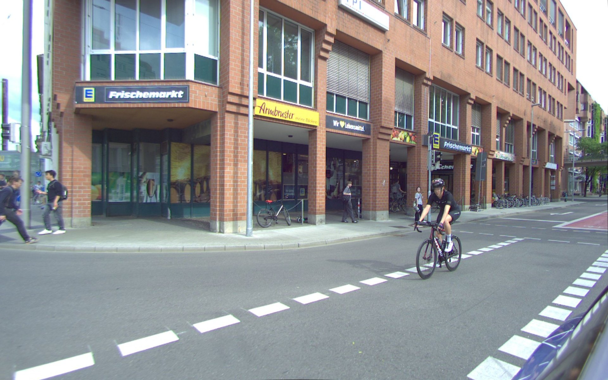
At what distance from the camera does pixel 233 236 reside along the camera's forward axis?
30.0 ft

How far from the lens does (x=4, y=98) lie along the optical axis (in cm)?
3638

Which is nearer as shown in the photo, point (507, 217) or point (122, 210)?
point (122, 210)

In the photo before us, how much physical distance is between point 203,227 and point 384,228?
6.48 meters

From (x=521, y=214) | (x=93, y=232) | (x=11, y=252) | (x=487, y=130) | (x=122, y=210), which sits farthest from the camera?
(x=487, y=130)

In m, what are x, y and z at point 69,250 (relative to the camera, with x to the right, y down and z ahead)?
(-5.47, 1.46, 7.46)

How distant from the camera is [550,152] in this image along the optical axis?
35.2 metres

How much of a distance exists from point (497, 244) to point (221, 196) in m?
8.14

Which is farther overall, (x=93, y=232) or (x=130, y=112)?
(x=130, y=112)

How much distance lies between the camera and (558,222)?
14743mm

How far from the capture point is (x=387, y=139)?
48.4ft

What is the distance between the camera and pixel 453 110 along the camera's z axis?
66.7ft

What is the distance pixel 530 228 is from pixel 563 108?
34643 millimetres

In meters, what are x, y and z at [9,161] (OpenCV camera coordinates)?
(-28.73, -2.33, 31.07)

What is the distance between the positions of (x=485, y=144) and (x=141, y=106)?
74.6 feet

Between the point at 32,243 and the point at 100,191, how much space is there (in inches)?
240

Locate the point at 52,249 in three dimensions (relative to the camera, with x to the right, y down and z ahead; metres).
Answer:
(-5.91, 1.44, 7.51)

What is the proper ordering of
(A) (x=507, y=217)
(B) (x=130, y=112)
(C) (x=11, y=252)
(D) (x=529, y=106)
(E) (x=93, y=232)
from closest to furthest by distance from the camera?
(C) (x=11, y=252) → (E) (x=93, y=232) → (B) (x=130, y=112) → (A) (x=507, y=217) → (D) (x=529, y=106)

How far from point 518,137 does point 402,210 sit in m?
16.8

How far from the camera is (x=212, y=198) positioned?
9.89 metres

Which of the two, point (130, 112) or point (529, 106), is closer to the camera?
point (130, 112)

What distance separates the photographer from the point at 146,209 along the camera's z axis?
42.1 feet

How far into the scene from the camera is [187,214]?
13.0 metres
